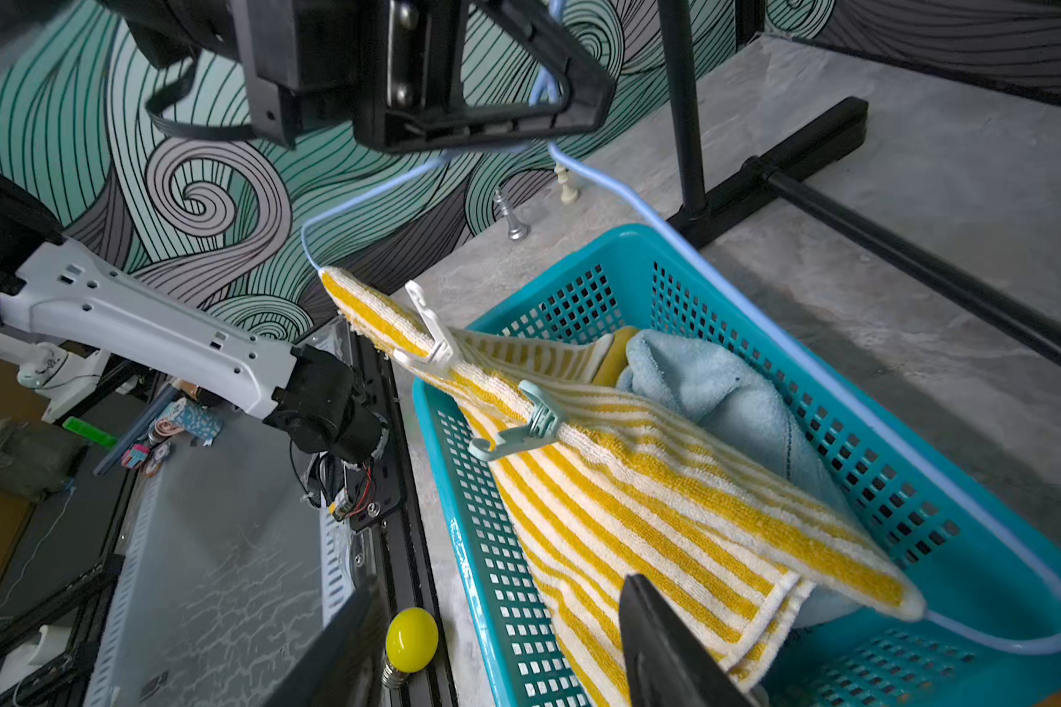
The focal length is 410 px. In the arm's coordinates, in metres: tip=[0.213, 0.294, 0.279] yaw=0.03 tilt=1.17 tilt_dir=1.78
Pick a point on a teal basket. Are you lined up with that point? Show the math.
Teal basket: at (865, 672)
Spot straight below the gripper: (646, 680)
Gap right in the picture ≈ 0.121 m
Gap up in the picture ≈ -0.001 m
Picture right, in the arm's axes = (cos(yaw), sin(yaw)) = (cos(0.03), sin(0.03)) = (1.000, 0.030)
Picture up, in the arm's axes = (-sin(yaw), cos(yaw)) = (-0.030, 1.000)
Move = gap right × picture right + gap up × picture up = 0.121 × (1.000, 0.030) + (-0.001) × (-0.030, 1.000) = (0.121, 0.003) m
New position = tip + move = (0.213, 0.294) + (0.121, 0.003) = (0.334, 0.297) m
Length of the move = √(0.121² + 0.003²) = 0.121 m
Lined up (within 0.02 m)? 0.121 ≥ 0.02, so no
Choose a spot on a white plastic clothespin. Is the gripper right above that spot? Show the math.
White plastic clothespin: at (435, 363)
Spot straight below the gripper: (646, 680)
Gap right in the picture ≈ -0.061 m
Gap up in the picture ≈ 0.126 m
Picture right, in the arm's axes = (cos(yaw), sin(yaw)) = (cos(0.03), sin(0.03)) = (1.000, 0.030)
Picture up, in the arm's axes = (-sin(yaw), cos(yaw)) = (-0.030, 1.000)
Move = gap right × picture right + gap up × picture up = -0.061 × (1.000, 0.030) + 0.126 × (-0.030, 1.000) = (-0.065, 0.124) m
New position = tip + move = (0.213, 0.294) + (-0.065, 0.124) = (0.148, 0.418) m
Length of the move = √((-0.065)² + 0.124²) = 0.140 m
Lined up (within 0.02 m)? 0.140 ≥ 0.02, so no
